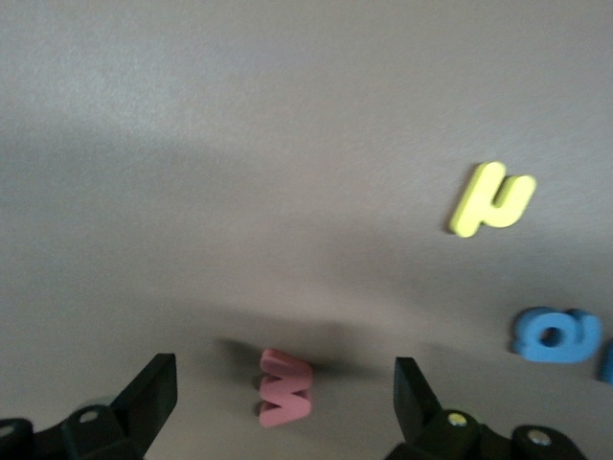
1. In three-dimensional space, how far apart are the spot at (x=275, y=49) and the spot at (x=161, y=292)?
~4.7in
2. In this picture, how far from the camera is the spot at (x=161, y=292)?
~6.7in
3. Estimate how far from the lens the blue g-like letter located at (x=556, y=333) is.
~6.7in
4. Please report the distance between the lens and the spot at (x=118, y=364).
~6.9in
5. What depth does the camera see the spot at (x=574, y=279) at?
~6.6in
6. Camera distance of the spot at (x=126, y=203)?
~6.5in
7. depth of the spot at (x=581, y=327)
~6.5in
